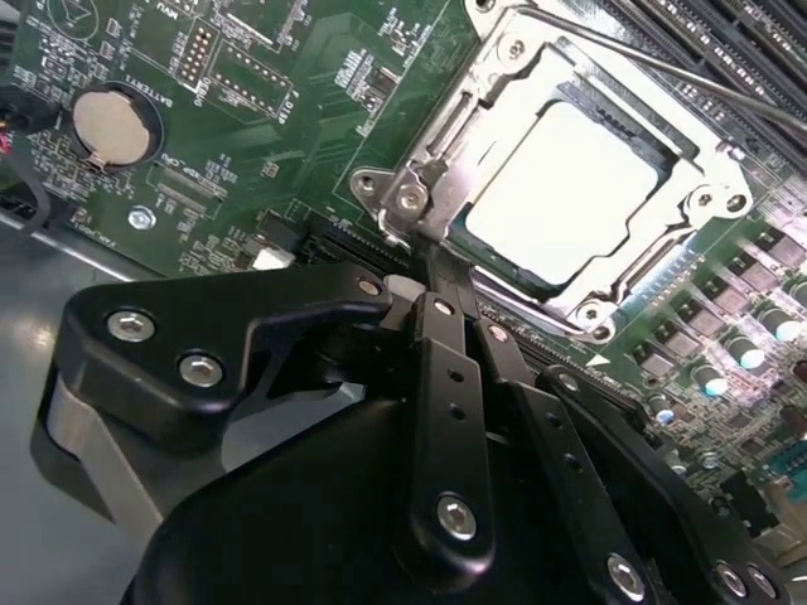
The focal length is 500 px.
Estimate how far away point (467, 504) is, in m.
0.07
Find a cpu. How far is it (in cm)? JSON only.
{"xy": [568, 189], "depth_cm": 14.0}
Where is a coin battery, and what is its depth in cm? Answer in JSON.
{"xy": [111, 126], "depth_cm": 13.4}
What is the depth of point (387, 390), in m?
0.10
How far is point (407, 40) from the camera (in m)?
0.13
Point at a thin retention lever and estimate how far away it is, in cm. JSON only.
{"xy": [706, 85], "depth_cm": 12.9}
